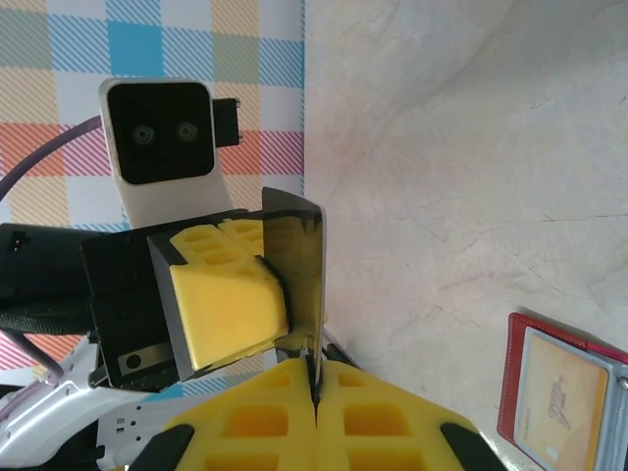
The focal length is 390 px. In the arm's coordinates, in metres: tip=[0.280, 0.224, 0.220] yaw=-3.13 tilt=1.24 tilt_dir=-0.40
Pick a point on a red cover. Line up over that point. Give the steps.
Red cover: at (572, 336)
Spot straight below the gripper: right of the image
Offset right in the image ~ -0.088 m
Offset up in the image ~ -0.043 m
Image right, in the arm's axes = (cos(yaw), sin(yaw)) = (cos(-3.13), sin(-3.13)) = (-1.000, -0.012)
Image up, in the arm's axes = (-sin(yaw), cos(yaw)) = (0.012, -1.000)
Move = offset right * image right + offset up * image up = -0.088 * (-1.000, -0.012) + (-0.043) * (0.012, -1.000) = (0.087, 0.044) m
Target = tip + move = (0.280, 0.224) + (0.087, 0.044) = (0.367, 0.268) m
Length of the move = sqrt(0.087**2 + 0.044**2) = 0.097 m
Already lined up (within 0.02 m)? 0.097 >= 0.02, so no
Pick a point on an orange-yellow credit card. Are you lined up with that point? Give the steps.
Orange-yellow credit card: at (563, 383)
Spot straight below the gripper: right of the image
Offset right in the image ~ -0.088 m
Offset up in the image ~ -0.073 m
Image right, in the arm's axes = (cos(yaw), sin(yaw)) = (cos(-3.13), sin(-3.13)) = (-1.000, -0.012)
Image up, in the arm's axes = (-sin(yaw), cos(yaw)) = (0.012, -1.000)
Move = offset right * image right + offset up * image up = -0.088 * (-1.000, -0.012) + (-0.073) * (0.012, -1.000) = (0.087, 0.074) m
Target = tip + move = (0.280, 0.224) + (0.087, 0.074) = (0.367, 0.298) m
Length of the move = sqrt(0.087**2 + 0.074**2) = 0.114 m
Lined up (within 0.02 m)? 0.114 >= 0.02, so no
